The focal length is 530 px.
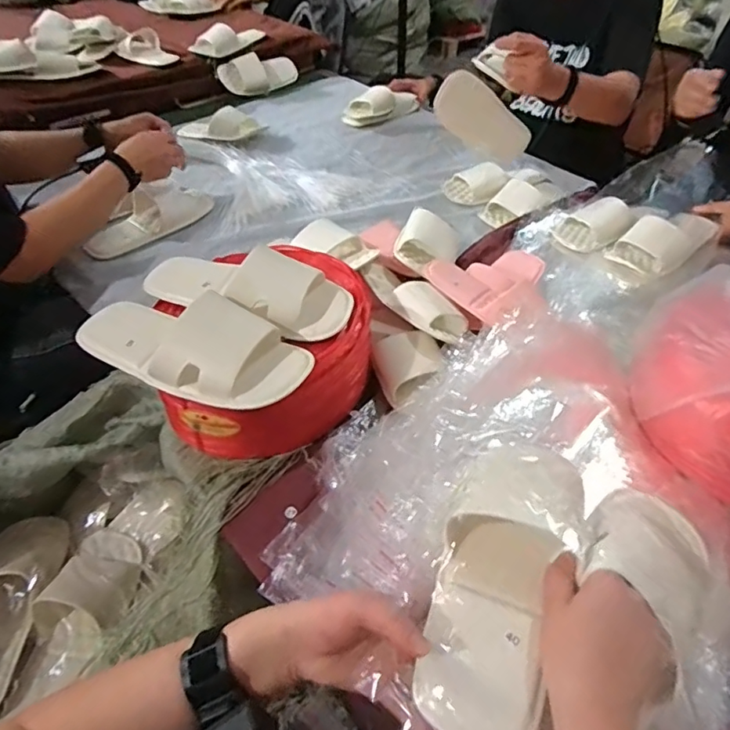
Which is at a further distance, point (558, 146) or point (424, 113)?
point (558, 146)

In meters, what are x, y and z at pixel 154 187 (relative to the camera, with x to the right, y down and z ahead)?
(-0.418, -0.353, 1.064)

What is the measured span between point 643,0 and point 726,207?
58.9 cm

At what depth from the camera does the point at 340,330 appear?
63.2 cm

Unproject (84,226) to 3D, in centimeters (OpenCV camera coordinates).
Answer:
(-46.9, -23.2, 89.6)

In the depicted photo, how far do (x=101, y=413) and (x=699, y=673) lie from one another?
2.479ft

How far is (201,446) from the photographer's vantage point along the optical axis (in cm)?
65.8

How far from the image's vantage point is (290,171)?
1218mm

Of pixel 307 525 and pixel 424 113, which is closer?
pixel 307 525

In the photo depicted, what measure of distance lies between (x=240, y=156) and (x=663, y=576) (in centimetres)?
118.7

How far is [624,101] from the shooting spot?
3.928 feet

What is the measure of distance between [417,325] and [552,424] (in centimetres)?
22.9

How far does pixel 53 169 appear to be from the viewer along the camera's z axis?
43.87 inches

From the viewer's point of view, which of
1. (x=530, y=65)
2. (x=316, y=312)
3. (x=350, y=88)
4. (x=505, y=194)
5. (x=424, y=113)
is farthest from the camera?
(x=350, y=88)

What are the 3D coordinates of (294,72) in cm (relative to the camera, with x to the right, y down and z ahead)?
(-21.9, -90.3, 165.0)

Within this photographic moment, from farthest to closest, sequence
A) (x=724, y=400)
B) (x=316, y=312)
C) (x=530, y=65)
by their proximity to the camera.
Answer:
(x=530, y=65), (x=316, y=312), (x=724, y=400)

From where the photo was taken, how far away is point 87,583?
735 mm

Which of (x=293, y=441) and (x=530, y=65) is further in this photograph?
(x=530, y=65)

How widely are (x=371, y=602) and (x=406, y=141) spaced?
1.245 meters

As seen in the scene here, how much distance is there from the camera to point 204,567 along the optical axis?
59.6 centimetres

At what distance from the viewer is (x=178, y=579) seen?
0.614 meters

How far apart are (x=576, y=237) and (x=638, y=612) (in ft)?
2.528

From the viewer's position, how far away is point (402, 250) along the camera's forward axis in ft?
2.840
